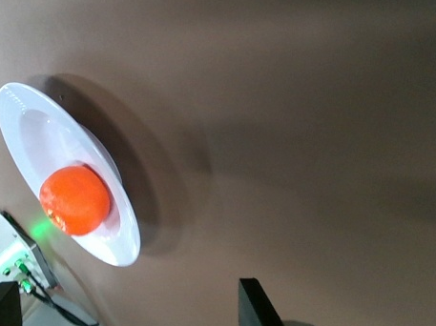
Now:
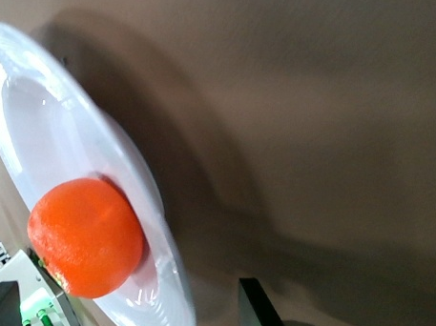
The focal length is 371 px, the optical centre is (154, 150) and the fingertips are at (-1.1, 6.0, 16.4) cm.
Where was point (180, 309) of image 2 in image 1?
[132, 235]
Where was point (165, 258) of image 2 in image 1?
[125, 209]
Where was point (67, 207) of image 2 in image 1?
[66, 183]
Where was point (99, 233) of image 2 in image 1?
[86, 198]
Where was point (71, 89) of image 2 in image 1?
[67, 119]
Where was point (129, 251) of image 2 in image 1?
[102, 208]
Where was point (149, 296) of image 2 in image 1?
[113, 233]
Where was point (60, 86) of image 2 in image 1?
[60, 116]
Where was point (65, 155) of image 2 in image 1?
[57, 153]
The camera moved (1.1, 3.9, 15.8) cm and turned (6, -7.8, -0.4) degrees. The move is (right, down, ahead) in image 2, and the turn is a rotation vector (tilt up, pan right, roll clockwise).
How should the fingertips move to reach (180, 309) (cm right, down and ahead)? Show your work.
Same point in image 1: (132, 235)
Lens distortion: small
With the camera's turn undone = (132, 235) rotated by (-6, 7.8, 0.4) degrees = (182, 277)
Parallax in y = 277 - 309 = -32 px
Pixels from centre = 277 - 150 = 127 px
Depth = (focal length * move down - pixels from centre * move ahead) / parallax = (371 * 3.9 - 127 * 15.8) / (-32) = (1446.9 - 2006.6) / (-32) = -559.7 / (-32) = 17.5 cm
Right of the camera = (x - centre x) * depth / focal length = (180 - 154) * 17.5 / 371 = 1.2 cm
Down from the camera = (y - centre y) * depth / focal length = (309 - 150) * 17.5 / 371 = 7.5 cm
From the fingertips = (right, down, depth) - fingertips = (1.2, 7.5, 17.5) - (-1.1, 6.0, 16.4) = (2.3, 1.5, 1.1) cm
Is that point where the fingertips would close? maybe
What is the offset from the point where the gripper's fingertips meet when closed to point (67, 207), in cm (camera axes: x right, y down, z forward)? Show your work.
Same point in image 1: (66, 183)
Lens distortion: small
With the camera's turn undone = (66, 183) rotated by (-6, 7.8, 0.4) degrees = (117, 221)
Parallax in x = 117 - 67 = 50 px
Pixels from centre = 117 - 154 = -37 px
Depth = (focal length * move right - pixels from centre * move ahead) / parallax = (371 * 1.1 - (-37) * 15.8) / 50 = (408.1 - (-584.6)) / 50 = 992.7 / 50 = 19.9 cm
Right of the camera = (x - centre x) * depth / focal length = (67 - 154) * 19.9 / 371 = -4.7 cm
Down from the camera = (y - centre y) * depth / focal length = (207 - 150) * 19.9 / 371 = 3.1 cm
From the fingertips = (right, down, depth) - fingertips = (-4.7, 3.1, 19.9) - (-1.1, 6.0, 16.4) = (-3.6, -2.9, 3.5) cm
Is that point where the fingertips would close? no
